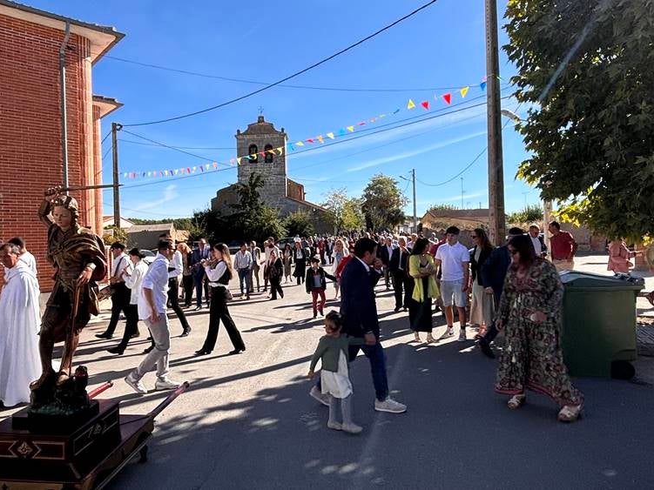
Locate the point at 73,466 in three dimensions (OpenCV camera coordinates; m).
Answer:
(-1.51, 1.32, 2.94)

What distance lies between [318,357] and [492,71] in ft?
25.3

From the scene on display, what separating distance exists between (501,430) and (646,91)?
5.14m

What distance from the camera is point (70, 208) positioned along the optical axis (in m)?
3.72

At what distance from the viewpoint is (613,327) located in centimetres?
611

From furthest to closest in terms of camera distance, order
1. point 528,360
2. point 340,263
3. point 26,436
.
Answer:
point 340,263 > point 528,360 > point 26,436

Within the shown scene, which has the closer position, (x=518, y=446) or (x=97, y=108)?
(x=518, y=446)

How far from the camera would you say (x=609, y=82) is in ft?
24.0

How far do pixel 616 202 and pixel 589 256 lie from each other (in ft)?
71.5

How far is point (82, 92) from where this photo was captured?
11.8 m

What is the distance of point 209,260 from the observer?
8.05 m

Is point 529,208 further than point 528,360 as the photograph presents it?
Yes

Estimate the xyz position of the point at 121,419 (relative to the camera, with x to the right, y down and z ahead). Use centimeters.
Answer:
(-162, 138, 392)

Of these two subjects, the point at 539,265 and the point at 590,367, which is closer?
the point at 539,265

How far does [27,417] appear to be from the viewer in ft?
10.3

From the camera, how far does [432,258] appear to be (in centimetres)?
825

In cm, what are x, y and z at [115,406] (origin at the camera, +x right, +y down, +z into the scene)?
(-153, 117, 360)

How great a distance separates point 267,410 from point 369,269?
172 cm

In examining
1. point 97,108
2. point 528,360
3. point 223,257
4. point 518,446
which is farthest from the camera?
point 97,108

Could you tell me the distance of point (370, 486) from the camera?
11.5ft

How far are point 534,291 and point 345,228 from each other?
5200 cm

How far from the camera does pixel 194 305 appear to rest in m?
13.2

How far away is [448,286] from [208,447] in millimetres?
5105
